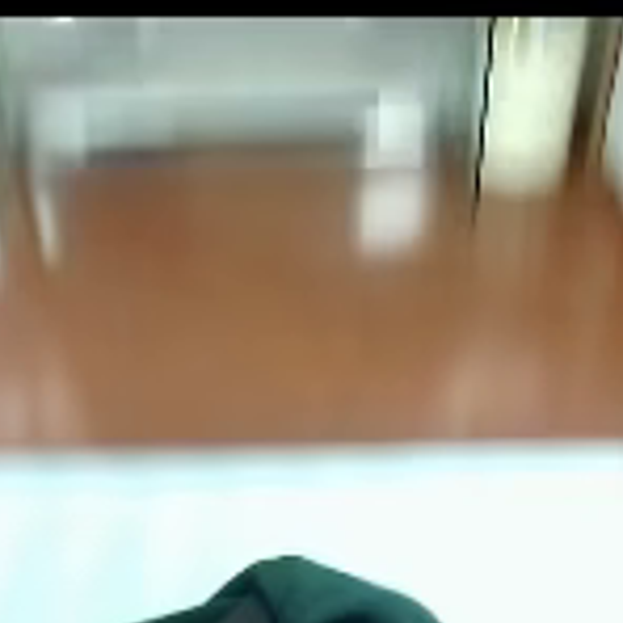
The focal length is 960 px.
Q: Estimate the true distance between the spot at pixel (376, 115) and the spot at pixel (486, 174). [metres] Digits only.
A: 0.17
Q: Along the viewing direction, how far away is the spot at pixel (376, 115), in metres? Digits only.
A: 1.30
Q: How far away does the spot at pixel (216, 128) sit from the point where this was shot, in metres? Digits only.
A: 1.30
